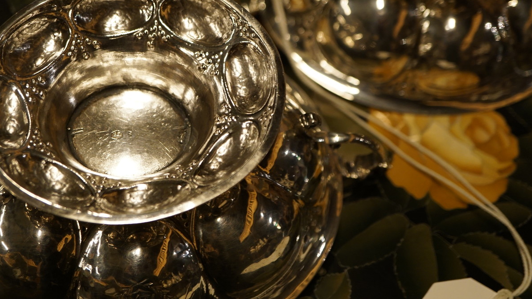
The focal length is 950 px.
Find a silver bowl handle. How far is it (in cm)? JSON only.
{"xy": [348, 138], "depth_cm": 30.9}
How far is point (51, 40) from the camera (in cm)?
29.7
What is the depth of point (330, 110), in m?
0.350
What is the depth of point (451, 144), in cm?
34.3
